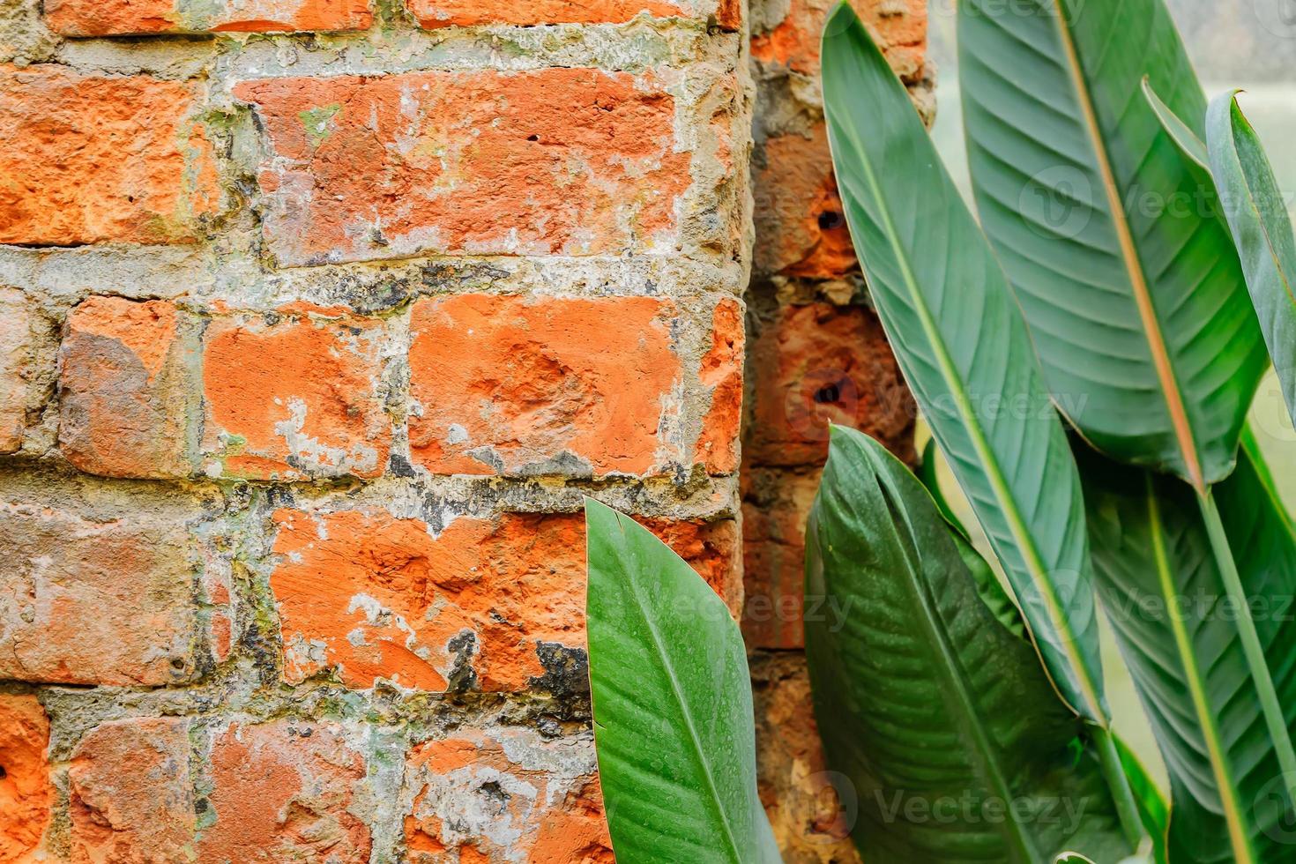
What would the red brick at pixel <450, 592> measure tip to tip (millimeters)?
223mm.
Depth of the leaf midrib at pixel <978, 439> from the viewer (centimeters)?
63.2cm.
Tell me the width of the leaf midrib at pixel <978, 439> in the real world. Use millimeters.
6mm.
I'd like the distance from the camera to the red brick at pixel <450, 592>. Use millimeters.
603mm.
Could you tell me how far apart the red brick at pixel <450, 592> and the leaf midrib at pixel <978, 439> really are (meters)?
0.274m.
